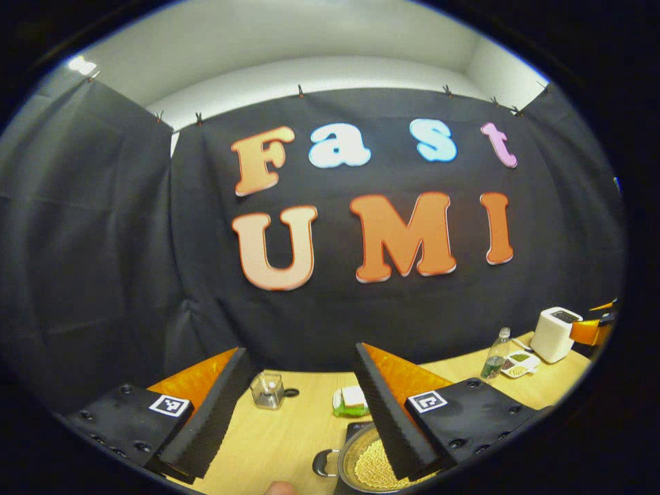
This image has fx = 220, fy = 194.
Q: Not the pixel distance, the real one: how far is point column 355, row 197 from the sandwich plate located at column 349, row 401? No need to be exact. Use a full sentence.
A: The distance from point column 355, row 197 to the sandwich plate located at column 349, row 401 is 69cm.
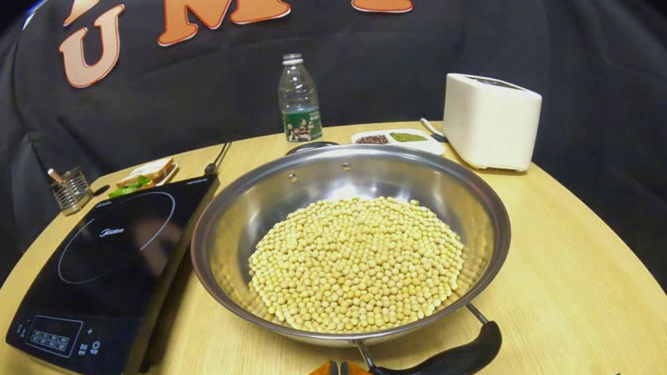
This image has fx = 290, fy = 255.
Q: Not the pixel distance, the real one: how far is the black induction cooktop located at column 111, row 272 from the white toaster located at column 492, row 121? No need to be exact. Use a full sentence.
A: The distance from the black induction cooktop located at column 111, row 272 to the white toaster located at column 492, row 121 is 55cm.
